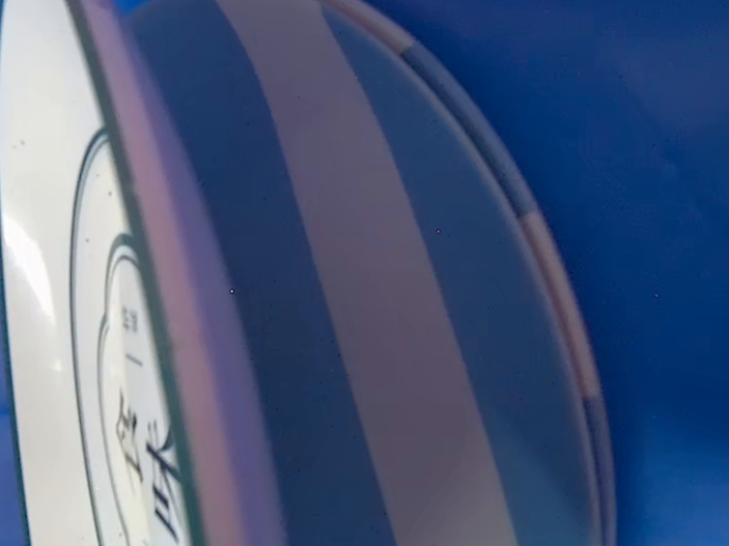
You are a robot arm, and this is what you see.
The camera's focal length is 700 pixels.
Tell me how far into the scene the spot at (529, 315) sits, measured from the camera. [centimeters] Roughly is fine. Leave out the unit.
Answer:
12
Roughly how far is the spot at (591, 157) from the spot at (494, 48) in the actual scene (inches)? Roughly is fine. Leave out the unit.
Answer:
1
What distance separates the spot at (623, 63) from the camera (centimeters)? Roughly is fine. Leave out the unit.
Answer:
12
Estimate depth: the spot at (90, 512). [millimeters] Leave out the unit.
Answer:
180
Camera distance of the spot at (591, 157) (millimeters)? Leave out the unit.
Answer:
121
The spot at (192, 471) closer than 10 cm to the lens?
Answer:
yes
